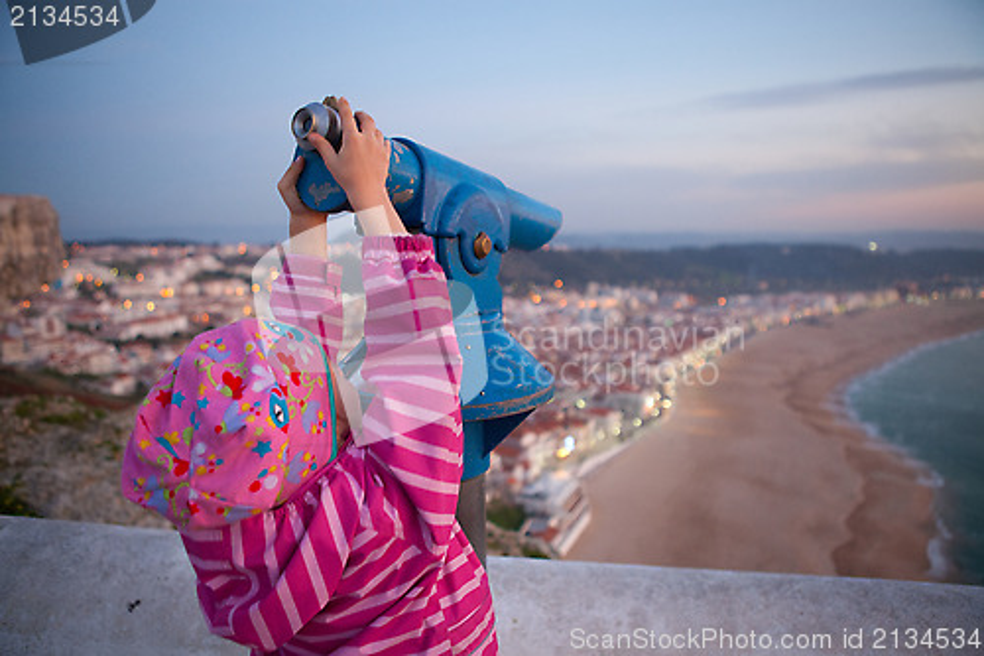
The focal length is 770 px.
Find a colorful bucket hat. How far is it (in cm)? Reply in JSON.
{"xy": [233, 426], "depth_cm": 60.0}
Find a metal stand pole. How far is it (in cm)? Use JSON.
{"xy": [473, 513], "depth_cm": 99.3}
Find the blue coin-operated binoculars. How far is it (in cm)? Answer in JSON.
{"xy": [465, 261], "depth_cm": 94.2}
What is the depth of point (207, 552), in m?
0.671
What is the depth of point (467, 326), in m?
0.931
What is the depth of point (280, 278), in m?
0.867
